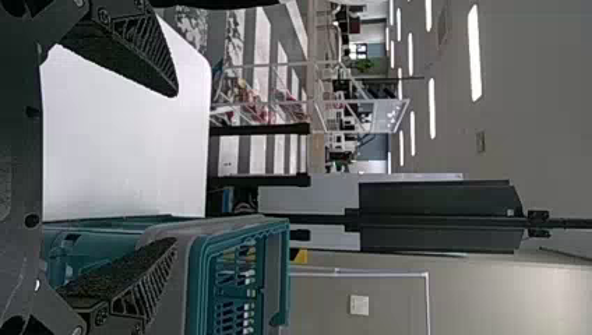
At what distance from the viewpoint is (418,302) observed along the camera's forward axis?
1.98 meters

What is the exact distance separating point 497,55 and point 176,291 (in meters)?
4.28

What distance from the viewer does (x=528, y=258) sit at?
198.2 cm

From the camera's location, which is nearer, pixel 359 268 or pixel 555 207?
pixel 359 268

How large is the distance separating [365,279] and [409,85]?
461.5cm

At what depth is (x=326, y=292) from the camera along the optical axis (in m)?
2.11

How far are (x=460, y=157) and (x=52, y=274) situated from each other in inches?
184.14

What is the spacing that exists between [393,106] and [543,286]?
1.46 metres

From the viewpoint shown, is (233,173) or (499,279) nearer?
(499,279)

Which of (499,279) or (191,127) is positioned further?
(499,279)

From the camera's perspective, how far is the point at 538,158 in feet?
8.77

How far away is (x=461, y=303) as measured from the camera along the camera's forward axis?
1.93m

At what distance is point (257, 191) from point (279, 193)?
178 millimetres

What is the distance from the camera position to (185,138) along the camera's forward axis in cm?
60.0

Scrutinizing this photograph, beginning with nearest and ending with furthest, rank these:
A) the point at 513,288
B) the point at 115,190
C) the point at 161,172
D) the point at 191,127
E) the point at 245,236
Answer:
the point at 245,236, the point at 115,190, the point at 161,172, the point at 191,127, the point at 513,288

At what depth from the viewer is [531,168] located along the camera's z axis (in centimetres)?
273.9

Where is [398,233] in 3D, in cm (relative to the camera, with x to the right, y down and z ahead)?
(47.7, 31.5, 140.5)

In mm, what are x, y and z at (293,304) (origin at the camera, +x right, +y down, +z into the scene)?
(-16, 994, 2158)

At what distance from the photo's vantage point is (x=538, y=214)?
1.24 m

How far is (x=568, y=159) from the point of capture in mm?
2338

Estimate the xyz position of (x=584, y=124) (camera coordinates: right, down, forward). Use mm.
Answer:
(2141, -308, 2226)

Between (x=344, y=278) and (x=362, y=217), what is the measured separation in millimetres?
906

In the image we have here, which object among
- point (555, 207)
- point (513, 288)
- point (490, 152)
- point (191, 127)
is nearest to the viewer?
point (191, 127)
